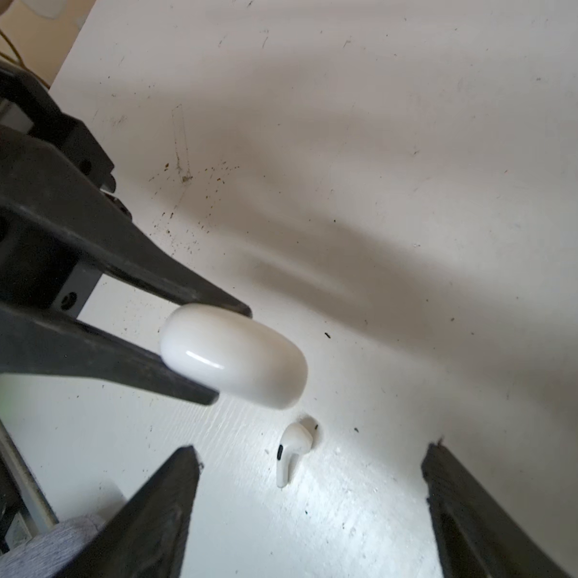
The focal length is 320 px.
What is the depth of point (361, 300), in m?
0.186
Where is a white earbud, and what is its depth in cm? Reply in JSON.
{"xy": [296, 442], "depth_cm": 17.0}
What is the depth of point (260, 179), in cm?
24.1
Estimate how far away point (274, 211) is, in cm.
22.8
